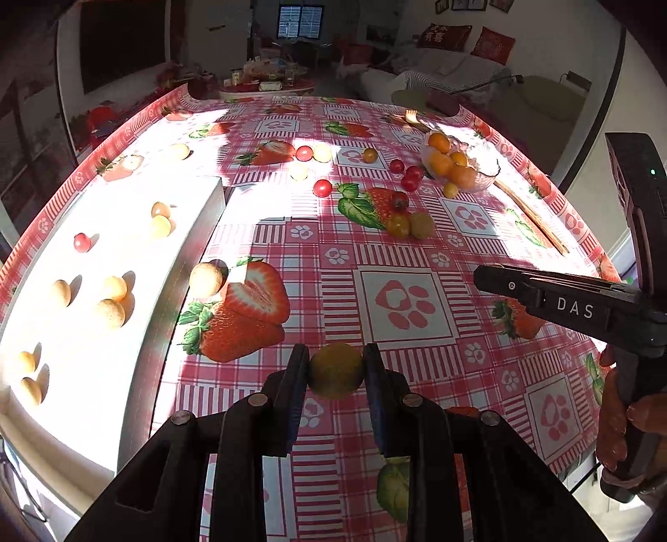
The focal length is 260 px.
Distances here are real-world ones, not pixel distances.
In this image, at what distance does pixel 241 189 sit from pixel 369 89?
218.2 centimetres

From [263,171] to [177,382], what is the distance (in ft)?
0.805

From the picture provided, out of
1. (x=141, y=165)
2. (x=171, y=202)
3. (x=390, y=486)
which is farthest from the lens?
(x=141, y=165)

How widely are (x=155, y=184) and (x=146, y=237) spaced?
0.058m

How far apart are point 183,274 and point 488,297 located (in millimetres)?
253

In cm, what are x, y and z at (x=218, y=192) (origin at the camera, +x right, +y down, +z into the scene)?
(-10.6, -8.3, 20.4)

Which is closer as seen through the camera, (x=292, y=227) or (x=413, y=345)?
(x=413, y=345)

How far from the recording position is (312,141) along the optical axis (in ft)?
1.149

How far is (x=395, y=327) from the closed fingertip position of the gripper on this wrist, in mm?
63

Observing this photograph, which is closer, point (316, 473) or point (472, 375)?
point (316, 473)

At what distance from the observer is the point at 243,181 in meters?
0.264

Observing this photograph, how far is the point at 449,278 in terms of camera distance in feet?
0.696

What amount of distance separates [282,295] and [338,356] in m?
0.087

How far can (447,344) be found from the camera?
174 millimetres

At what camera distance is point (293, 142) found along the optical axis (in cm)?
34.1

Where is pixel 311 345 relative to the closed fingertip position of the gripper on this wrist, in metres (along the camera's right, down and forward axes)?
(-0.015, 0.004, 0.032)

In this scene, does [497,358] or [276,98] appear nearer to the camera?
[497,358]

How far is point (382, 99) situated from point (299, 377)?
193.3 centimetres

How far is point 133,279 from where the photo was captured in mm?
165

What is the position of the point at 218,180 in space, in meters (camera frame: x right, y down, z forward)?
(-0.106, -0.094, 0.202)

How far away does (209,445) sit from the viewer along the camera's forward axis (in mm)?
60

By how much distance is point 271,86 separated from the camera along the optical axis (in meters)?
1.309

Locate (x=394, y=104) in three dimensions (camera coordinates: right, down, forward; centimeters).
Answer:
(33.2, -101.6, 115.7)

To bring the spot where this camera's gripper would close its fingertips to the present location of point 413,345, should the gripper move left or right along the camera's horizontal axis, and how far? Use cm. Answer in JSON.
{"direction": "right", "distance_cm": 5.4}

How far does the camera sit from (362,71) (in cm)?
205.2

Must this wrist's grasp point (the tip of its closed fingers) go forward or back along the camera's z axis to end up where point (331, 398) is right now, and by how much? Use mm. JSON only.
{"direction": "back", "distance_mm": 21}

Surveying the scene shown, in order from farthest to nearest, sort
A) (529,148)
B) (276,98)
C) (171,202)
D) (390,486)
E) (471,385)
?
(529,148), (276,98), (171,202), (471,385), (390,486)
